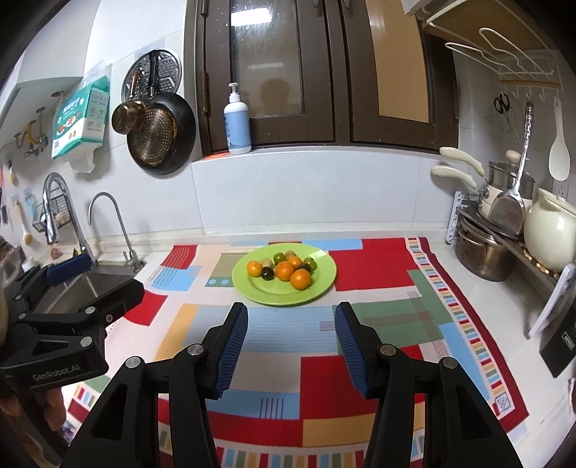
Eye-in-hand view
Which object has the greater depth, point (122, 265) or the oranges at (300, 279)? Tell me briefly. My answer is point (122, 265).
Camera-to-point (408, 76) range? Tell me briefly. 16.4 inches.
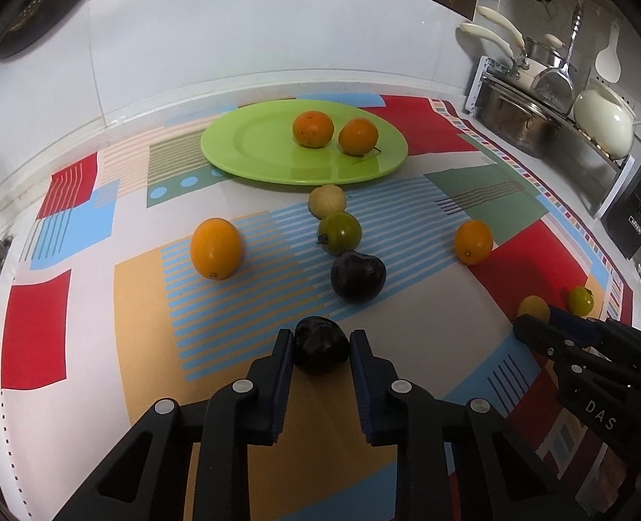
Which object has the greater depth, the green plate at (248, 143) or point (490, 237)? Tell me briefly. My answer is the green plate at (248, 143).
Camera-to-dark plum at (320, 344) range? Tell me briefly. 4.3 inches.
